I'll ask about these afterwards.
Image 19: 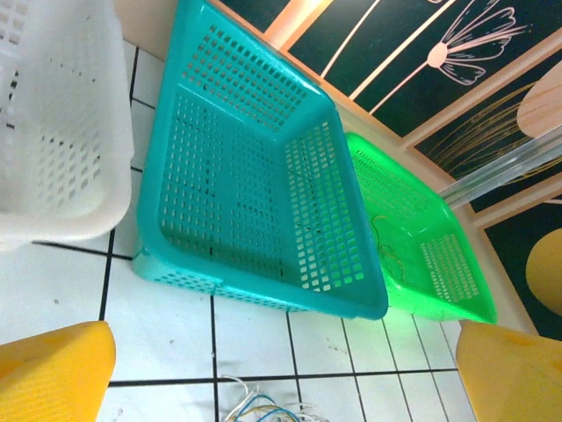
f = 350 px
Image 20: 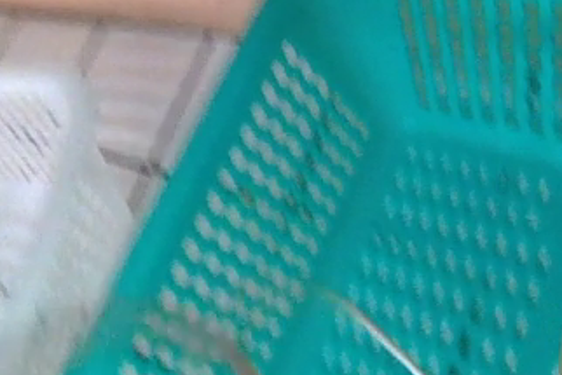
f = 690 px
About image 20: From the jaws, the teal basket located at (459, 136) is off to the right as seen in the photo.
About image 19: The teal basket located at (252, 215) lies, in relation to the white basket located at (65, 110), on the right side of it in the image.
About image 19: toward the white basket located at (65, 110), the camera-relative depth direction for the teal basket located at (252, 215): closer
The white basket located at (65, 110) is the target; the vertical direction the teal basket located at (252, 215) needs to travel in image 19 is up.
